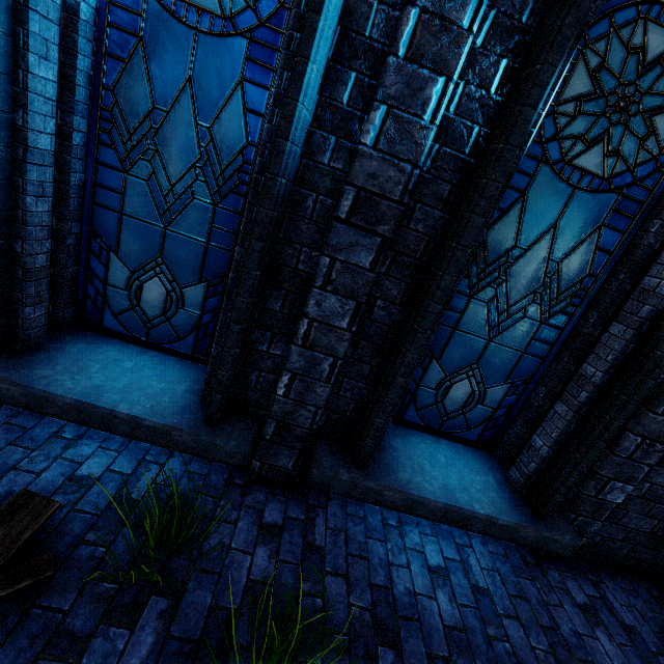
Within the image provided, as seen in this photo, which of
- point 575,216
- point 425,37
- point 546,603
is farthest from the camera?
point 546,603

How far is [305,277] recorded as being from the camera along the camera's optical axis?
247 cm

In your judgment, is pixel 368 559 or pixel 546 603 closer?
pixel 368 559

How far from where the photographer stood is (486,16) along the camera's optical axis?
191cm

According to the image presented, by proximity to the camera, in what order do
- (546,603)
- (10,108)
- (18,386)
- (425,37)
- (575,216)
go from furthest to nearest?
(546,603), (575,216), (18,386), (10,108), (425,37)

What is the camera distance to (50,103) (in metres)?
2.16

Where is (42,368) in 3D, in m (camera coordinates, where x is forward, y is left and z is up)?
(2.57, 2.24, -0.28)

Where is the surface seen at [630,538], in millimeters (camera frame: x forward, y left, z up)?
(3412, -3066, -2127)

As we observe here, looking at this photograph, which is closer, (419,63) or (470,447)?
(419,63)

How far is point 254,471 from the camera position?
10.0ft

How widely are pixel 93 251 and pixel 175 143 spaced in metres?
1.16

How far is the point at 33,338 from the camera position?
8.76ft

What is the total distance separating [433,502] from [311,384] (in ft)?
4.64

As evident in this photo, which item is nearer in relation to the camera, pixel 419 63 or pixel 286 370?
pixel 419 63

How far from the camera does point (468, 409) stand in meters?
3.34

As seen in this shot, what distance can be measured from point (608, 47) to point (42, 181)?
4.00m

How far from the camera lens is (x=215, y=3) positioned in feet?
7.27

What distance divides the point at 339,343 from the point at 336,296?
0.38 metres

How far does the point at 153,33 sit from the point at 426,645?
464 centimetres

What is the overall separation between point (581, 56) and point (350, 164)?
1796 millimetres

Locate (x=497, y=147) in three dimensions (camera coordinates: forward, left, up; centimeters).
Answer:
(197, -98, 109)

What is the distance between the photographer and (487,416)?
3.37 metres

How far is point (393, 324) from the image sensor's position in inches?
102
